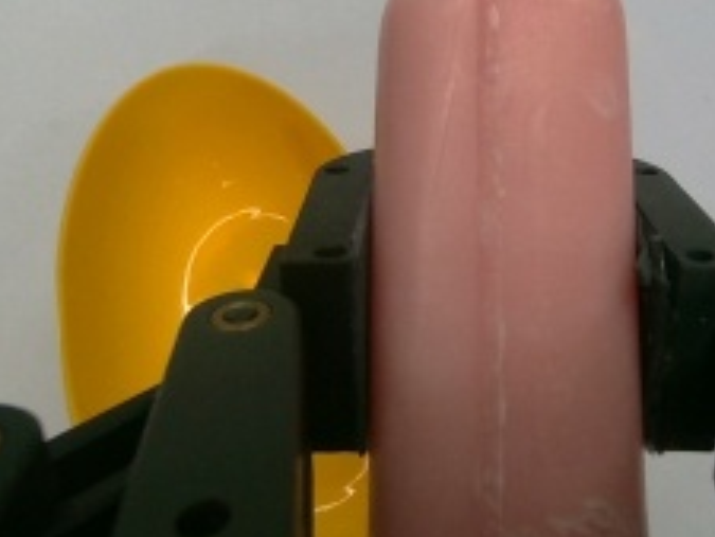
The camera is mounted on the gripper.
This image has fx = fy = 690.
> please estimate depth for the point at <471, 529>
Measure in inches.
I'd estimate 3.1 in.
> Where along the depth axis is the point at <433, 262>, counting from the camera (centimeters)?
It's about 8.2 cm away.
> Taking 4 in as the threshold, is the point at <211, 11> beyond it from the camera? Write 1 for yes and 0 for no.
1
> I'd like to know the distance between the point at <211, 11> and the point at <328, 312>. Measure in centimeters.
17.1 cm or so.
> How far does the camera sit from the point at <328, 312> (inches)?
Looks like 3.3 in.
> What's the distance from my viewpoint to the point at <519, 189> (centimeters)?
Depth: 8.0 cm.
